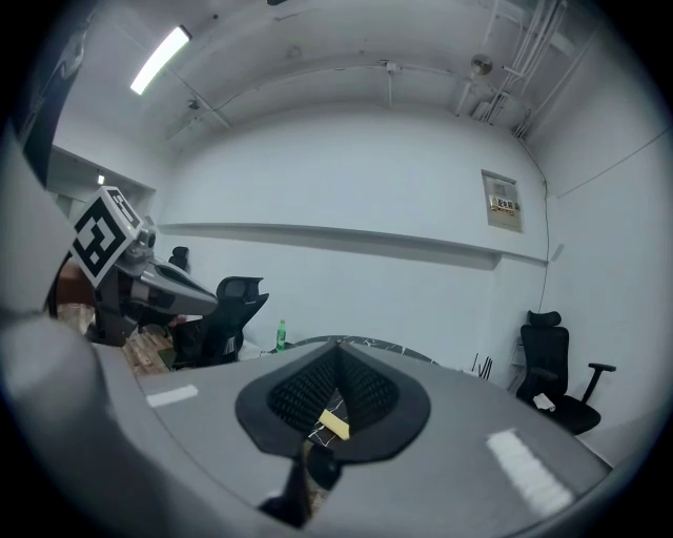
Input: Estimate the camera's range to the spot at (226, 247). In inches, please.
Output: 63.0 inches
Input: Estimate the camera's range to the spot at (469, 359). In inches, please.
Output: 40.8 inches
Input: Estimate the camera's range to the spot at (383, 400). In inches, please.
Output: 2.5 inches
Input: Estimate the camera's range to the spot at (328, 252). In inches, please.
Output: 53.0 inches
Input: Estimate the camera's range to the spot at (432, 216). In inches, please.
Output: 42.3 inches
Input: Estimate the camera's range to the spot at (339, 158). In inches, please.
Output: 48.8 inches
